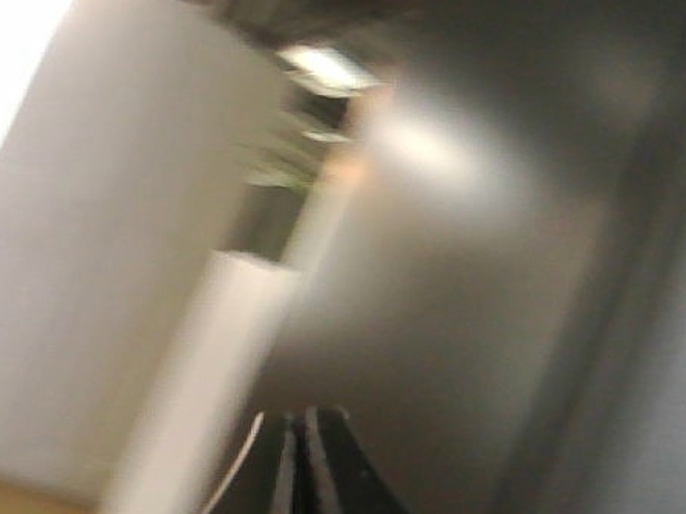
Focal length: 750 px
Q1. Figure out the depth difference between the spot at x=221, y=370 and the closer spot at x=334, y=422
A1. Roughly 1.44 m farther from the camera.

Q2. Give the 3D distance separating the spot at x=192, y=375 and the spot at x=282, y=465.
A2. Straight line: 1.69 m.

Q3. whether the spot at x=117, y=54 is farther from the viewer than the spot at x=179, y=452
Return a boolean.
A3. True

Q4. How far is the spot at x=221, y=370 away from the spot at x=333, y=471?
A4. roughly 1.48 m

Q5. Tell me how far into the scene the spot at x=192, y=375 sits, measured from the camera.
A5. About 1.73 m.

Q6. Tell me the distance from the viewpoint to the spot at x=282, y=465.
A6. It's about 0.09 m away.

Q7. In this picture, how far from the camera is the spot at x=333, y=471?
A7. It's 0.09 m away.

